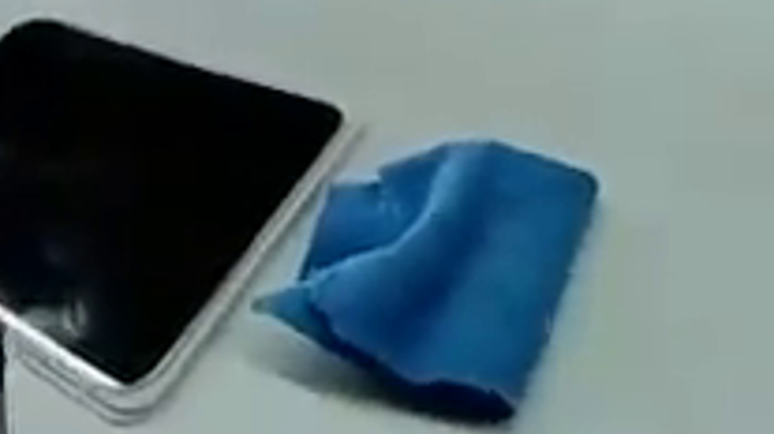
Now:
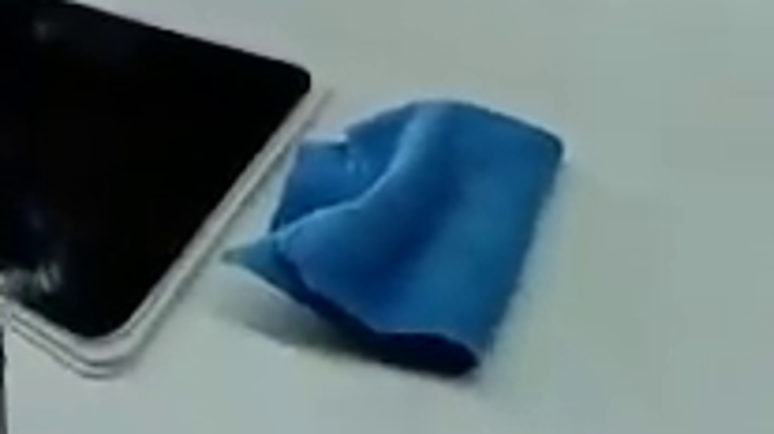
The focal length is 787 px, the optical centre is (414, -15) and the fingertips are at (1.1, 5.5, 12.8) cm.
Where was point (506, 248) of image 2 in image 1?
[537, 291]
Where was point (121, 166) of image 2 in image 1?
[149, 205]
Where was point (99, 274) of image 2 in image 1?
[126, 317]
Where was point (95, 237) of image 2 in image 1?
[122, 277]
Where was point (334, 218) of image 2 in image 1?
[367, 266]
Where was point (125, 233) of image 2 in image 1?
[152, 273]
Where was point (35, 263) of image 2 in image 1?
[61, 303]
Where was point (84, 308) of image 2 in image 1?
[111, 351]
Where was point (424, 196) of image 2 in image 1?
[456, 240]
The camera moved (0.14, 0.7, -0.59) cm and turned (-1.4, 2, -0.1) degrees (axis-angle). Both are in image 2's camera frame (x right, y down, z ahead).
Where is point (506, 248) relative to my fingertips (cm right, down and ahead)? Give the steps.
In image 1: (537, 291)
Lens distortion: too large to triangulate
Estimated depth ~ 25.3 cm
Right of the camera ~ 3.1 cm
Down from the camera ~ 8.9 cm
Offset = (right, down, depth) - fingertips = (3.1, 8.9, 25.3) - (1.1, 5.5, 12.8) = (2.0, 3.4, 12.5) cm
Between the fingers? no
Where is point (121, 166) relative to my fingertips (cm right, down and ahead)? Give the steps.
In image 1: (149, 205)
Lens distortion: too large to triangulate
Estimated depth ~ 30.6 cm
Right of the camera ~ -12.2 cm
Down from the camera ~ 7.6 cm
Offset = (right, down, depth) - fingertips = (-12.2, 7.6, 30.6) - (1.1, 5.5, 12.8) = (-13.3, 2.1, 17.8) cm
Between the fingers? no
